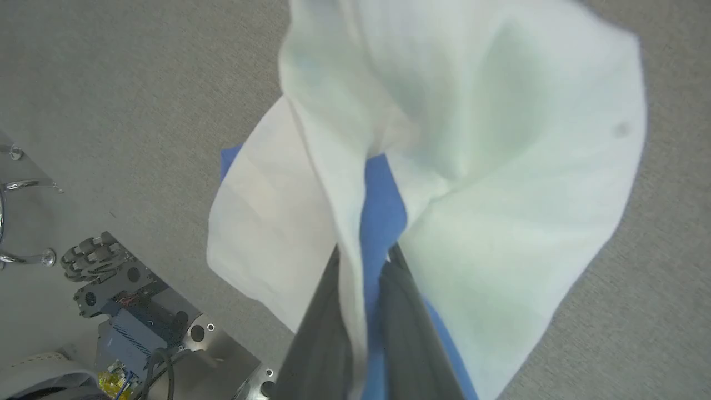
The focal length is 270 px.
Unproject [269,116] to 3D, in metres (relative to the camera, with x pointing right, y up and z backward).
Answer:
(-0.056, 0.054, -0.177)

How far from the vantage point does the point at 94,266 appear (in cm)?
47.8

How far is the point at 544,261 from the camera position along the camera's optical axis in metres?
0.154

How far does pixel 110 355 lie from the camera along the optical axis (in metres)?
0.529

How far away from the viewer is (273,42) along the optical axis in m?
0.180

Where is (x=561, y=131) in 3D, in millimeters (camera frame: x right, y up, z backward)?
(113, 38, -149)

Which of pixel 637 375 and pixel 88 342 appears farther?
pixel 88 342

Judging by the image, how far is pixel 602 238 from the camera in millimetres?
148

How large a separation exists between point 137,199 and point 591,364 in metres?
0.321

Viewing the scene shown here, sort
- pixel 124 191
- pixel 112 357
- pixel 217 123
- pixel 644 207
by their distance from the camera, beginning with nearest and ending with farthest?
1. pixel 644 207
2. pixel 217 123
3. pixel 124 191
4. pixel 112 357

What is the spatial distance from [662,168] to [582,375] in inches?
4.87

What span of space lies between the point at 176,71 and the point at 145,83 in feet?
0.093

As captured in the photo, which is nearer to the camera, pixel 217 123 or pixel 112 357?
pixel 217 123

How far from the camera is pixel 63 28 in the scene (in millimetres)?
213

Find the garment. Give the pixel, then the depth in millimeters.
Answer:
(499, 184), 158 millimeters

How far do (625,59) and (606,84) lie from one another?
0.059 feet

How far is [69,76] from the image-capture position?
0.212m

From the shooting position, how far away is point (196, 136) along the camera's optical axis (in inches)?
7.51
